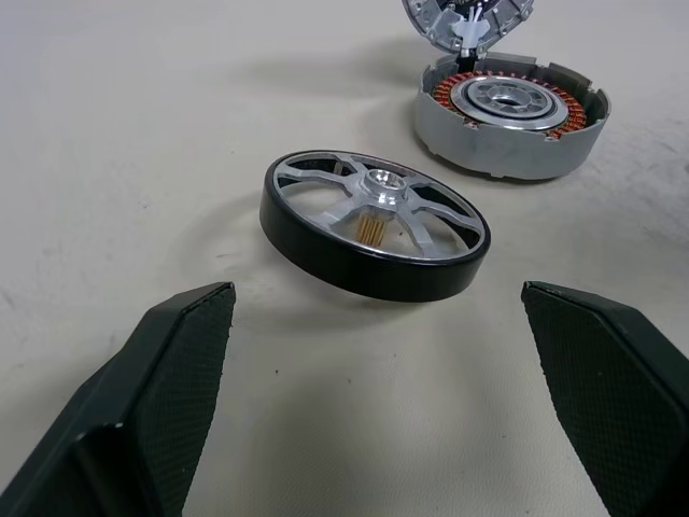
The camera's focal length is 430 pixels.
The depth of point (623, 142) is 9 inches.
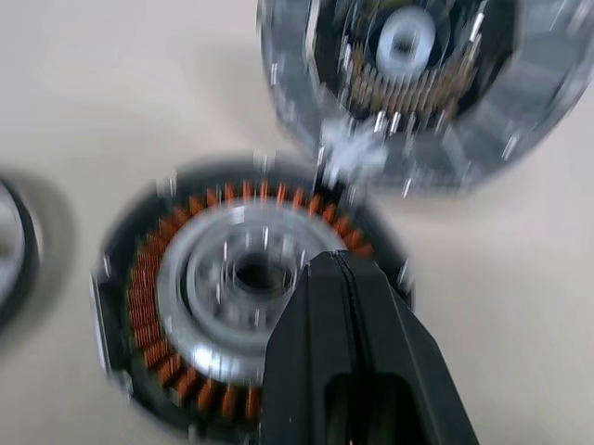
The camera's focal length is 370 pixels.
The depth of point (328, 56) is 5 inches.
